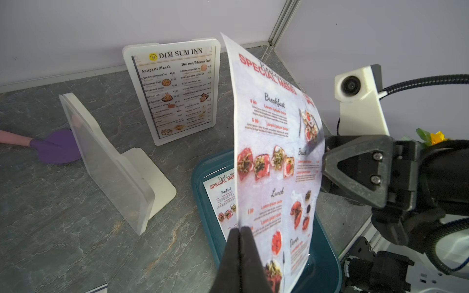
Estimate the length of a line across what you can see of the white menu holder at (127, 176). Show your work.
True size ≈ 25.6 cm
Edge pixels: (59, 95), (157, 212)
Apparent size = sqrt((157 - 59)^2 + (212 - 95)^2) = 153 px
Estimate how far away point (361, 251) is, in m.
0.467
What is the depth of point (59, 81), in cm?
40.7
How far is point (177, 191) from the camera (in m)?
0.393
